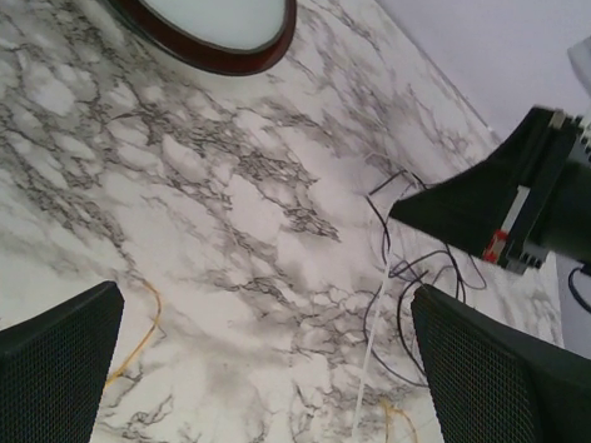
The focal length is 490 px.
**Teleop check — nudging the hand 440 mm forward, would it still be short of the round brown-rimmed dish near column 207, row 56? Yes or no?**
no

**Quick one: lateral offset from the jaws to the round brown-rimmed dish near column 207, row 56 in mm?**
38 mm to the left

